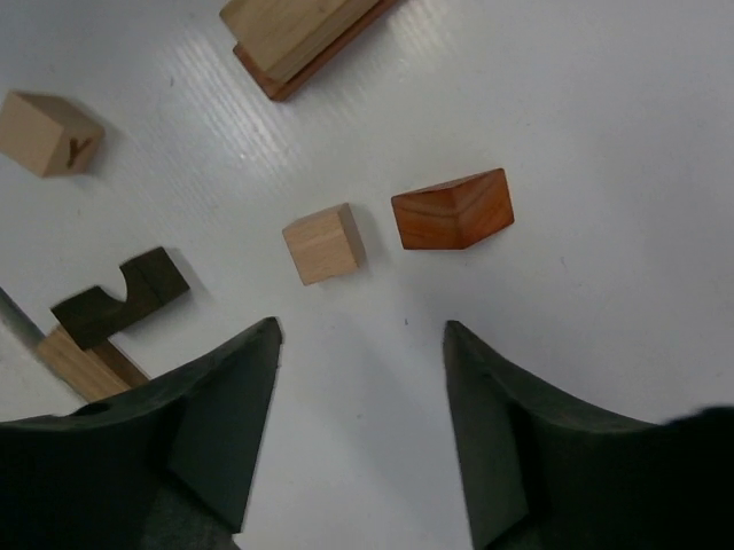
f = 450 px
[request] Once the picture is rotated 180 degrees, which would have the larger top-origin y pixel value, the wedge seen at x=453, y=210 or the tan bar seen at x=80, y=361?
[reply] the wedge
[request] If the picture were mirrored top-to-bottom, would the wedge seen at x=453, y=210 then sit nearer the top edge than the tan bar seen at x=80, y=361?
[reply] no
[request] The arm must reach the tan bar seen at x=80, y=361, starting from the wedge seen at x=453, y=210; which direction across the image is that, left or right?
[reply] left
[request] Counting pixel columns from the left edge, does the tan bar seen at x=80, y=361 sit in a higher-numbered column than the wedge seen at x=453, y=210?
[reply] no
